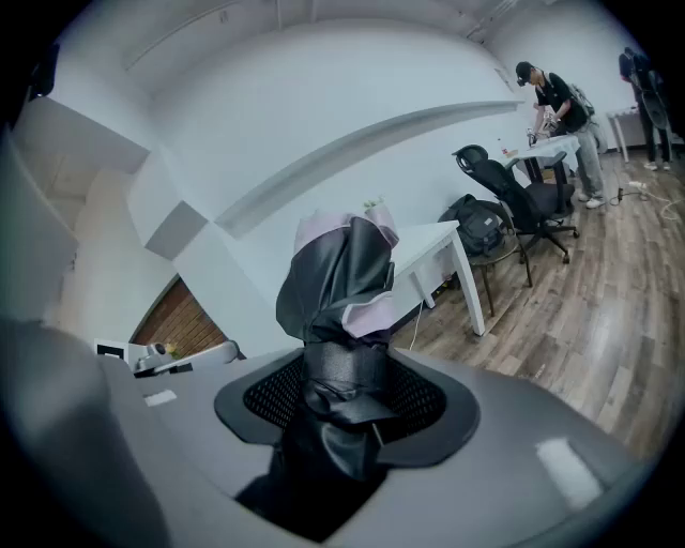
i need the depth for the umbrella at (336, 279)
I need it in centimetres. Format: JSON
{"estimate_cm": 10}
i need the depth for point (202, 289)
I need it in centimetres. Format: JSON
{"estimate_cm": 81}
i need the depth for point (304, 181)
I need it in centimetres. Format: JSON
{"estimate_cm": 99}
